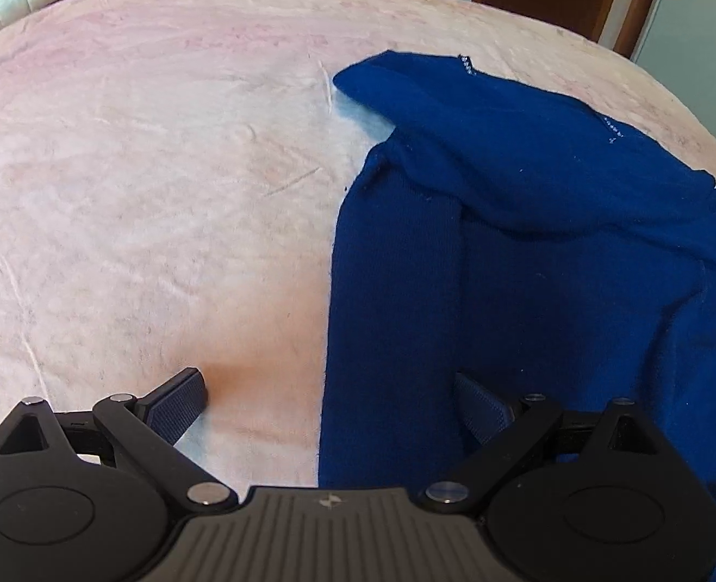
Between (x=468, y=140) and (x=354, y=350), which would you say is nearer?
(x=354, y=350)

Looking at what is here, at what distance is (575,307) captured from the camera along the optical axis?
192 millimetres

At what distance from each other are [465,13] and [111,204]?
63.7 centimetres

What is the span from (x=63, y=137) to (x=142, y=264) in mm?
141

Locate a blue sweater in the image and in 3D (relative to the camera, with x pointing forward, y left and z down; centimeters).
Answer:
[541,220], at (21.2, -10.4, -3.9)

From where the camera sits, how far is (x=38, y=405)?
76 millimetres

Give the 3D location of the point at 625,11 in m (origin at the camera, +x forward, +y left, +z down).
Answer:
(1.661, -1.704, -1.685)

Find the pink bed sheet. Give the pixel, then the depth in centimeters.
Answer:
[128, 175], 19.7 centimeters

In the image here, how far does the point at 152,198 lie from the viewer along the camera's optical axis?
0.624 ft

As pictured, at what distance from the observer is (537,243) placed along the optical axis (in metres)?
0.212

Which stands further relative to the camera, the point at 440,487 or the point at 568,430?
the point at 568,430

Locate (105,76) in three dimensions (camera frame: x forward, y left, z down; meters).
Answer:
(0.260, 0.210, -0.179)

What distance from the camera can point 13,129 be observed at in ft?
0.673

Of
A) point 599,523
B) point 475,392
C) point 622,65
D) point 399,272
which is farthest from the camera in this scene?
point 622,65

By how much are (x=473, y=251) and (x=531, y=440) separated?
13.2 cm

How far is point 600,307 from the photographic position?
195mm

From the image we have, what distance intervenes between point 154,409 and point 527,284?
0.569 ft

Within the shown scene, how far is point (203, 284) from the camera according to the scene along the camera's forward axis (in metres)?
0.167

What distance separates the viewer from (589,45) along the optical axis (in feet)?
2.068
